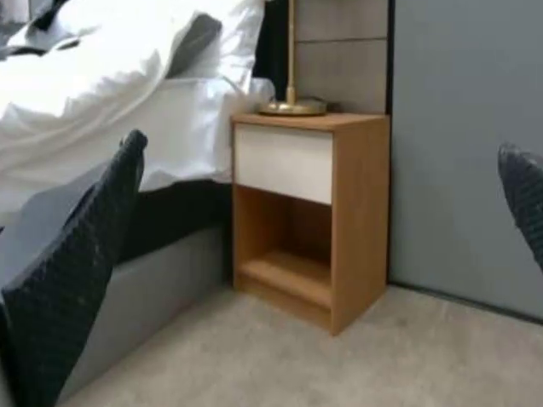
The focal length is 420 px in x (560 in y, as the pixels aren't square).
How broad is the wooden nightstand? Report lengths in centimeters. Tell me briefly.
Maybe 46.8 centimeters.
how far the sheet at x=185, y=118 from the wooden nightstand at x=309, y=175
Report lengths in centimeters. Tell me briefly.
Looks like 34.4 centimeters.
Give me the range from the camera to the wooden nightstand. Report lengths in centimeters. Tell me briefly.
Depth: 107.8 centimeters.
